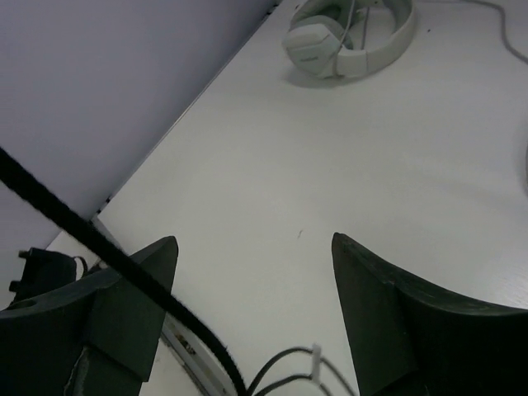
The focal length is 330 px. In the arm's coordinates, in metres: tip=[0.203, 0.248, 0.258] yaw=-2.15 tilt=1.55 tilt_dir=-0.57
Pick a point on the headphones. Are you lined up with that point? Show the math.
Headphones: at (318, 44)
Going straight down, the gripper lands at: (373, 355)
Error right in the picture ≈ 0.029 m (as if seen from straight overhead; perspective puts the point's pixel left of the landing spot)
Error up in the picture ≈ 0.411 m
Picture right, in the arm's axes = (cos(yaw), sin(yaw)) = (cos(-2.15), sin(-2.15)) = (-0.547, -0.837)
Picture up, in the arm's axes = (-sin(yaw), cos(yaw)) = (0.837, -0.547)
Move = error right × picture right + error up × picture up = 0.029 × (-0.547, -0.837) + 0.411 × (0.837, -0.547) = (0.328, -0.249) m
Goal = tip + move = (0.203, 0.248) + (0.328, -0.249) = (0.531, -0.001) m
Distance to move = √(0.328² + (-0.249)²) = 0.412 m
Lined up (within 0.02 m)? 0.412 ≥ 0.02, so no
